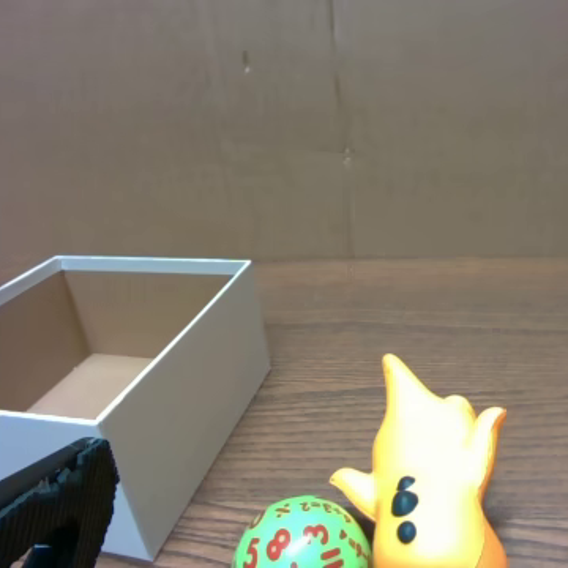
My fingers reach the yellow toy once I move 3.2 centimeters right, 11.7 centimeters down and 10.3 centimeters forward.
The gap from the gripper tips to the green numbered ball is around 14.6 centimeters.
